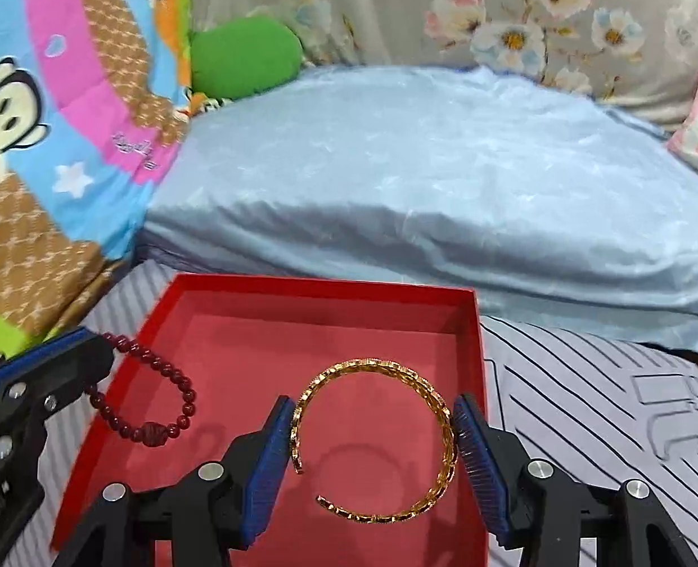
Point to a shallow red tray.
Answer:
(464, 344)

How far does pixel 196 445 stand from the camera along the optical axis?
20.8 cm

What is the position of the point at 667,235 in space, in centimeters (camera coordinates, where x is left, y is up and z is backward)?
(-40.4, 7.5, -30.5)

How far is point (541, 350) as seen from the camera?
24.2 centimetres

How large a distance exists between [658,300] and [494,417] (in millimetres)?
293

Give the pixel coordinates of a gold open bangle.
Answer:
(374,440)

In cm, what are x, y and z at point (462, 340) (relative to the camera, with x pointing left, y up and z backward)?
(-8.4, -4.1, -24.8)

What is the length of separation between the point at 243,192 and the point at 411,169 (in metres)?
0.202

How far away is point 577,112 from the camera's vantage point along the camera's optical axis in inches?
26.79

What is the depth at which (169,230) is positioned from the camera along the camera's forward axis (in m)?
0.424

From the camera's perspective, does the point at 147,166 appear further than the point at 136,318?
Yes

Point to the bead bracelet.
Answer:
[161, 423]

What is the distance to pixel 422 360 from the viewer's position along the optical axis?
247 millimetres

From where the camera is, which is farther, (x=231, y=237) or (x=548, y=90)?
(x=548, y=90)

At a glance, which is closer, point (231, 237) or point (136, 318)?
point (136, 318)

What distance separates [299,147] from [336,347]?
33.8 cm

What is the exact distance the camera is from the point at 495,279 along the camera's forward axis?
0.348 m

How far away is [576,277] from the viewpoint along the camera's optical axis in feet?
1.039

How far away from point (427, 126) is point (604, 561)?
0.588m

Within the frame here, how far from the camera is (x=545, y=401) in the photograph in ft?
0.688
